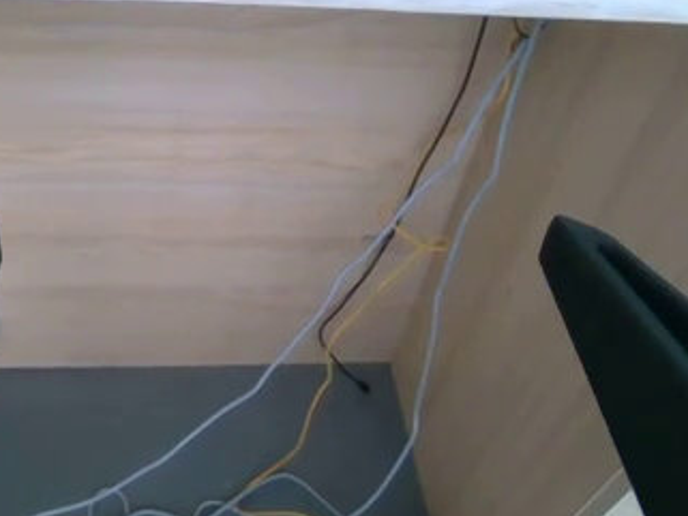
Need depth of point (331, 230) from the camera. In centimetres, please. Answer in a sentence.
In this image, the depth of point (331, 230) is roughly 111.4 centimetres.
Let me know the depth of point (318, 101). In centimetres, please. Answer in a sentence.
From where the picture was taken, point (318, 101) is about 94.3 centimetres away.
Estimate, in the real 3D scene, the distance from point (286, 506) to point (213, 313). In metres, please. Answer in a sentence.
The distance from point (286, 506) to point (213, 313) is 0.334 metres.
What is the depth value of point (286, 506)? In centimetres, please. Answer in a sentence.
The estimated depth of point (286, 506) from the camera is 116.4 centimetres.
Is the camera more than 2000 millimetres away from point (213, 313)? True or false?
False.
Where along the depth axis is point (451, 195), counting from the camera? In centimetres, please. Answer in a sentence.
From the lens, point (451, 195) is about 109.0 centimetres away.
